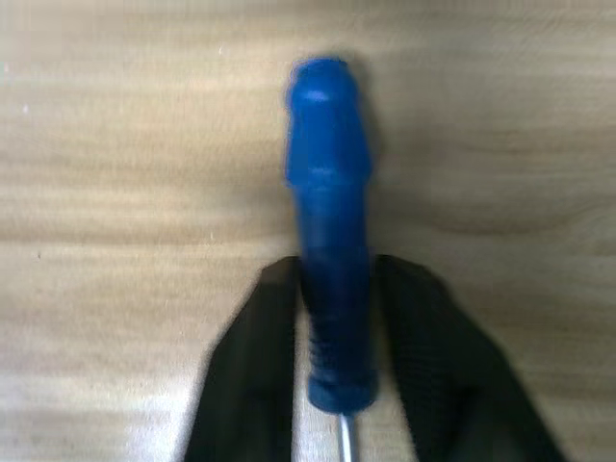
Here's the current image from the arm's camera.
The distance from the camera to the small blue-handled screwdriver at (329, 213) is 89 mm.
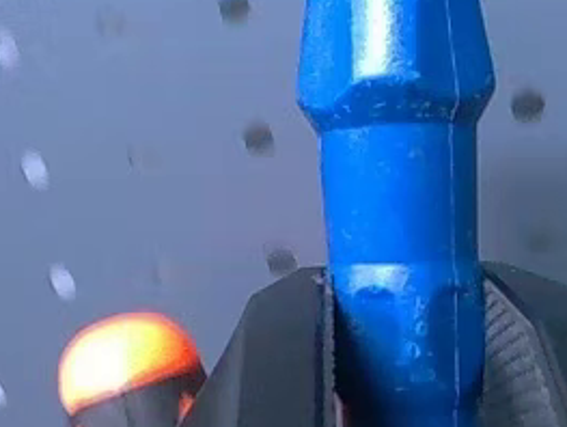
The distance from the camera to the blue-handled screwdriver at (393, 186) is 87 mm.
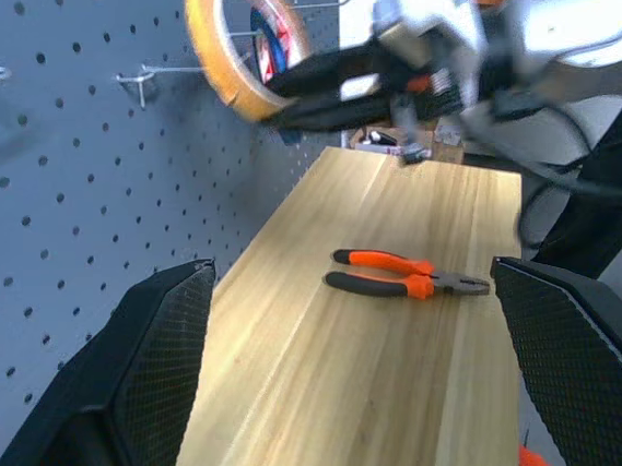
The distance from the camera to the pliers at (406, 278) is 404 mm.
